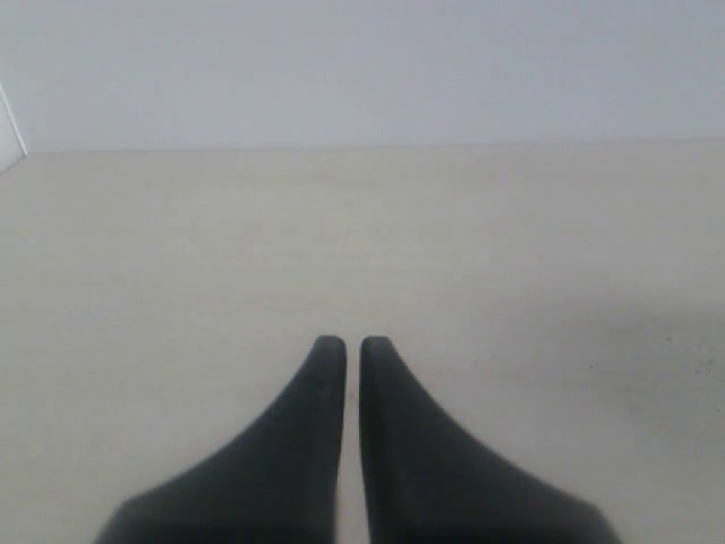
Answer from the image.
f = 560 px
1. I want the one farther from the camera, the surface at (323, 469) or the surface at (173, 453).
Looks like the surface at (173, 453).
2. i need the depth for the surface at (293, 467)
Approximately 6.6 centimetres.
3. From the camera, how far is the surface at (240, 288)?
I'd estimate 45.6 centimetres.
4. Is the surface at (303, 39) farther from the camera than the surface at (383, 461), or is it the other way around?
Probably the surface at (303, 39).
5. how far apart the surface at (293, 467) and the surface at (383, 461)
Around 1.2 centimetres.
